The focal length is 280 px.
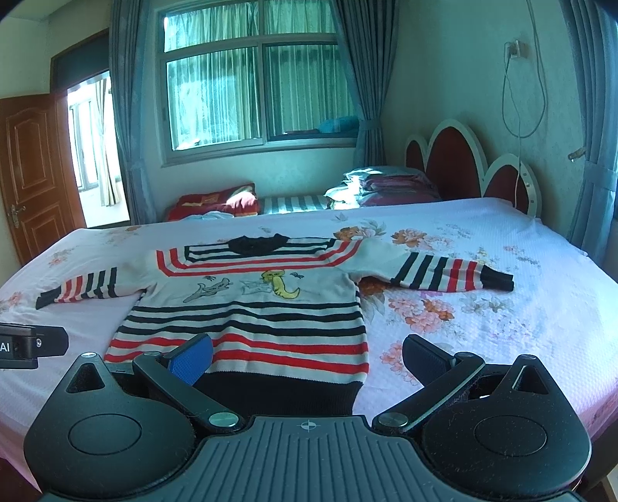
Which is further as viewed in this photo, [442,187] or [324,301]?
[442,187]

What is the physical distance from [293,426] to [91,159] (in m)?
4.91

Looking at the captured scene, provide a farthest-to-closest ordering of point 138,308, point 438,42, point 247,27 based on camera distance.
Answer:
1. point 247,27
2. point 438,42
3. point 138,308

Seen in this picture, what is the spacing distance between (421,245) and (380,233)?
12.7 cm

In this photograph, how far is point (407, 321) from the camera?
445mm

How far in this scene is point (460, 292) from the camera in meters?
0.50

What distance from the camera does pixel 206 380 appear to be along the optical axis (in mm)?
349

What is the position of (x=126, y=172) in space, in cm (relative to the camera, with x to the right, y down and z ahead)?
(-147.4, -77.8, 191.9)

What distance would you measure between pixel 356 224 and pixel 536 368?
2.580ft

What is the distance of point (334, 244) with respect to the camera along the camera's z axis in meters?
0.72

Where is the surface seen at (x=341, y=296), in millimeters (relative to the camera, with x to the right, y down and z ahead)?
(62, 51, 515)

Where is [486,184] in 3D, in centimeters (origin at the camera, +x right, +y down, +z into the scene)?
(90.9, -42.0, 121.3)

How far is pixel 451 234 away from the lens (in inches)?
29.03

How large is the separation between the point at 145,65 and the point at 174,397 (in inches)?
102.13

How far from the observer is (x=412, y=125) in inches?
78.60

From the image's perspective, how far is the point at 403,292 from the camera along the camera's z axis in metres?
0.52

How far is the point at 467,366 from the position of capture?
7.7 centimetres

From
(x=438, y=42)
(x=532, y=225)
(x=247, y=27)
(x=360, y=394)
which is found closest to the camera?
(x=360, y=394)

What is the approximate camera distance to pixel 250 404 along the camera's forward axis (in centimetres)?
31.8

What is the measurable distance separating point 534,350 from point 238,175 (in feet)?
7.29

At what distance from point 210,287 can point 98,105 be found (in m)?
4.36

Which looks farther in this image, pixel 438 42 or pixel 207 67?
pixel 207 67

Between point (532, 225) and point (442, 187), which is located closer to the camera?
point (532, 225)
